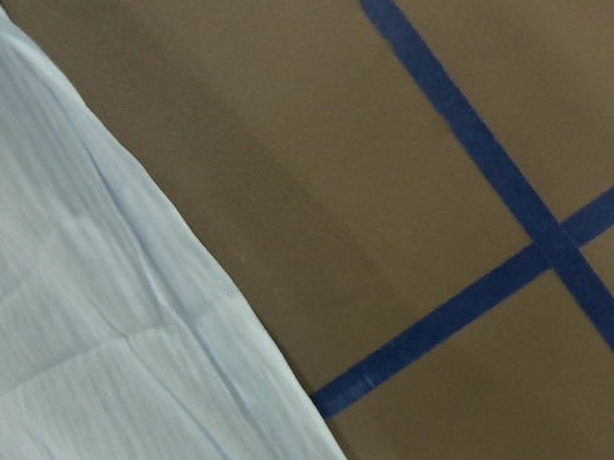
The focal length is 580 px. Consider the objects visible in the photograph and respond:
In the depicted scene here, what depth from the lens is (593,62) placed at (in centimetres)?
18.6

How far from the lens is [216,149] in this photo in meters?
0.21

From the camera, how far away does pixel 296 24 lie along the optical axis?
202 millimetres

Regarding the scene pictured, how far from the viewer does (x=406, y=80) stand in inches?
7.70

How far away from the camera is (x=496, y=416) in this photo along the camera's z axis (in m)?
0.19

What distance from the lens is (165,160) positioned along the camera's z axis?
20.9 cm

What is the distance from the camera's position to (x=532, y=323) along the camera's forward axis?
18.6 cm

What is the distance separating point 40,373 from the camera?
20.7cm

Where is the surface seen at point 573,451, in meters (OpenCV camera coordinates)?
(0.085, 0.071, 0.183)

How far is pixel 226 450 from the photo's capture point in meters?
0.19

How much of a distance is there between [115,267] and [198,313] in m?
0.03

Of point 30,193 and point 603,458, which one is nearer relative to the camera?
point 603,458

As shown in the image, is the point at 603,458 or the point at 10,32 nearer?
the point at 603,458

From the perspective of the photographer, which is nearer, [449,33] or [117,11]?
[449,33]

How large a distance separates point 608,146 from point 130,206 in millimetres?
159

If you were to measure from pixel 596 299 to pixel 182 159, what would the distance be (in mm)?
146

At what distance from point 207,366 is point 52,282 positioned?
62 millimetres

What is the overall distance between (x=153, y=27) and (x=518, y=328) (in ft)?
0.54

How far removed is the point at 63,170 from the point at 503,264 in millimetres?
153

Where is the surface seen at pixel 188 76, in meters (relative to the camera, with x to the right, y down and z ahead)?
(-0.042, -0.054, 0.208)

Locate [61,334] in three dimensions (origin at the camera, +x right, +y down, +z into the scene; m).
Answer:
(-0.086, 0.037, 0.205)
